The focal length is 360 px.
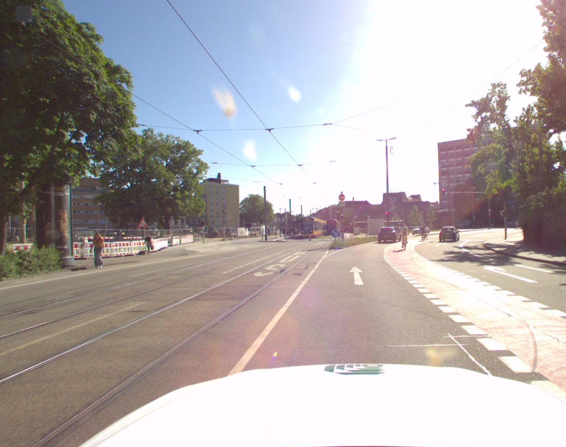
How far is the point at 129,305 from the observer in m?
8.36

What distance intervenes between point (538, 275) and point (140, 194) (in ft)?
222

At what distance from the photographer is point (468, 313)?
5.83m

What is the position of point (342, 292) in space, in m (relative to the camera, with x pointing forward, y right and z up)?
(8.52, 1.48, -1.63)

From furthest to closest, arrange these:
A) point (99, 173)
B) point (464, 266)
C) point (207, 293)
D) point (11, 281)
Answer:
1. point (99, 173)
2. point (11, 281)
3. point (464, 266)
4. point (207, 293)

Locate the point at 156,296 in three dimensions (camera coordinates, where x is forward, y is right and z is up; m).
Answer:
(9.09, -2.82, -1.68)

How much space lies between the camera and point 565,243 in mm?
17099

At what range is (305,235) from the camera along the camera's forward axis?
2239 inches

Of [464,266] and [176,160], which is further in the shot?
[176,160]

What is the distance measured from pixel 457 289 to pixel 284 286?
4437mm

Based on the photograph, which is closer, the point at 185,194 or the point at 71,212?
the point at 71,212

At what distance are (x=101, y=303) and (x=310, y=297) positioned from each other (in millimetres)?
4570

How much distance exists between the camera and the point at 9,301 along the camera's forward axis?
9985 millimetres

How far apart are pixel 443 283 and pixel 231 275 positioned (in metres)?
7.04

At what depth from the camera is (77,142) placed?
19076mm

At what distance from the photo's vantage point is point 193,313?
7.04 metres

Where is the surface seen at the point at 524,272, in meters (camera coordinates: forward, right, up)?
(10.82, 8.06, -1.61)

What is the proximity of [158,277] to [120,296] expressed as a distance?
377 centimetres

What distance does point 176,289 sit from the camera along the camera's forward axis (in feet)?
33.5

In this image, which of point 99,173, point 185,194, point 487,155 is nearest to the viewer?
point 99,173

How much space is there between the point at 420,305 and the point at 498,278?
4.45 metres

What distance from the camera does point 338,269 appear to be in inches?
529

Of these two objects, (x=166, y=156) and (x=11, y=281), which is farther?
(x=166, y=156)
